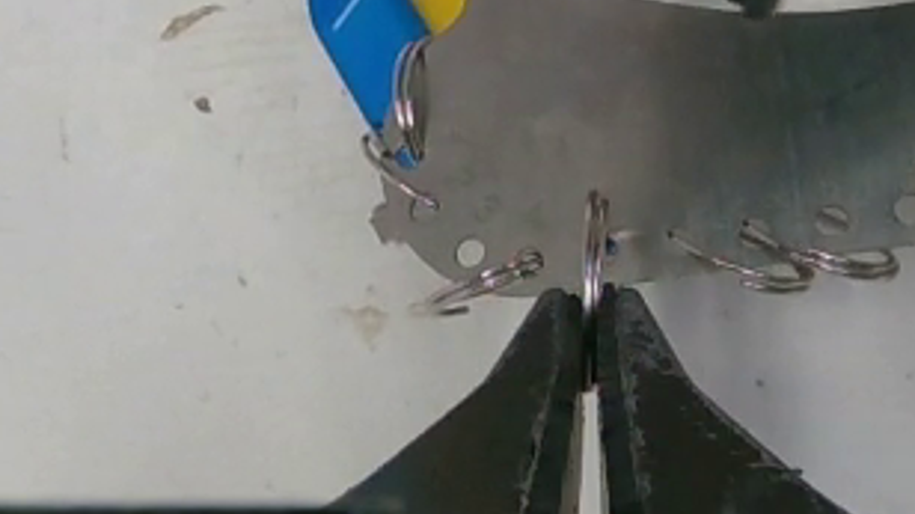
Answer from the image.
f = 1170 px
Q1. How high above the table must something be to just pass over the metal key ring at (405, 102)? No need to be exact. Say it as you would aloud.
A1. four centimetres

